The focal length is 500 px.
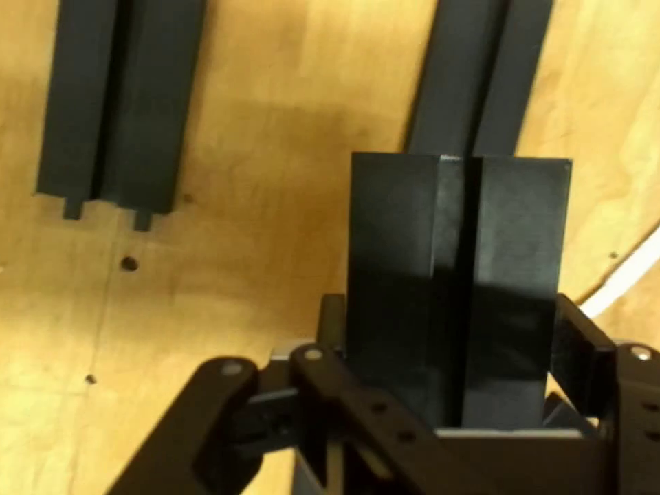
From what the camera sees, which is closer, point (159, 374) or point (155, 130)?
point (155, 130)

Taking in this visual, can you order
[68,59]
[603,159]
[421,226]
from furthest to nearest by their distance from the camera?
[603,159]
[68,59]
[421,226]

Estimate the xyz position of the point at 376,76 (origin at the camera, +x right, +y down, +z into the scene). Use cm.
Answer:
(2.6, -9.7, 28.5)

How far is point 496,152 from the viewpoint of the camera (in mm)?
288

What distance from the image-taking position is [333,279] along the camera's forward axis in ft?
0.996

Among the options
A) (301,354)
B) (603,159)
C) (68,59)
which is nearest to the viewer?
(301,354)

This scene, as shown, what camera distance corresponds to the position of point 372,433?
86mm

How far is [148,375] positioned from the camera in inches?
11.77

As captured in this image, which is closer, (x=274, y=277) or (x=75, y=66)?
(x=75, y=66)

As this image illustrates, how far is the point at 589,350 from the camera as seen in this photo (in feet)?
0.419

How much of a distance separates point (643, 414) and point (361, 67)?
0.780 ft

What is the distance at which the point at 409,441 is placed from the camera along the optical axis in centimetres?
8.3

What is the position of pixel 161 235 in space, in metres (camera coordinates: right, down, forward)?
(-0.094, -0.007, 0.285)

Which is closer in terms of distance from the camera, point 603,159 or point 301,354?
point 301,354

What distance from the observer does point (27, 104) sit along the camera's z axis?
0.265 metres

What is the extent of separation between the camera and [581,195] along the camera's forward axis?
0.316 metres

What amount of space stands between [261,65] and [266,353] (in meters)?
0.165

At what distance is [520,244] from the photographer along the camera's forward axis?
0.465ft

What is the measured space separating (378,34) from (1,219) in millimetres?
226

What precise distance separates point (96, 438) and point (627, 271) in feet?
1.139

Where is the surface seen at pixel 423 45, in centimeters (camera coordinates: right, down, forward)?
(5.3, -11.5, 28.5)

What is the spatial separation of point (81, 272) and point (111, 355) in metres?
0.051

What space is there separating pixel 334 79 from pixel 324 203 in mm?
69
